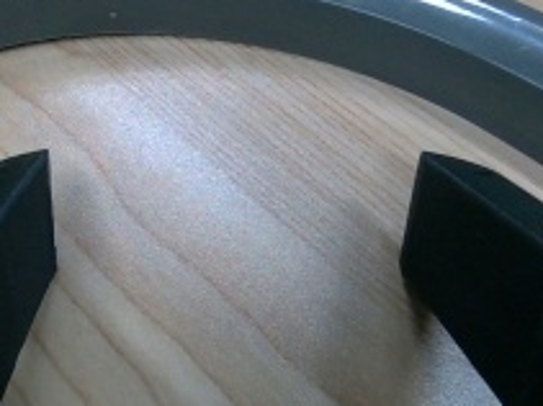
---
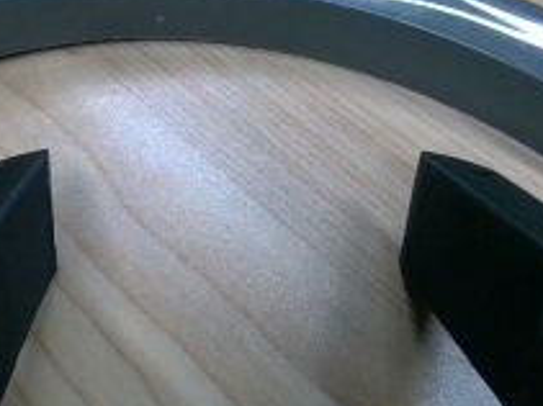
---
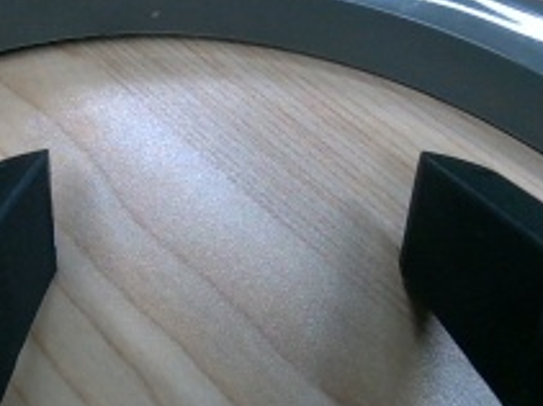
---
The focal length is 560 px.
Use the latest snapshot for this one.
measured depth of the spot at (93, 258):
10.3 centimeters
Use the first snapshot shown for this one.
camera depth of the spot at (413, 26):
11.7 centimeters
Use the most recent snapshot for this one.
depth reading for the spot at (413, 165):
12.3 centimeters
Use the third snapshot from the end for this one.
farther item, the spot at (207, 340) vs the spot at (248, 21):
the spot at (248, 21)
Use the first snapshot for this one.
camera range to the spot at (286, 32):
12.6 centimeters
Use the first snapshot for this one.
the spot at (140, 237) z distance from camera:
10.7 centimeters
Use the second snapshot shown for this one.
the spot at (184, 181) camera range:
11.4 centimeters
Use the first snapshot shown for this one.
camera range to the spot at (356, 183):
11.9 centimeters
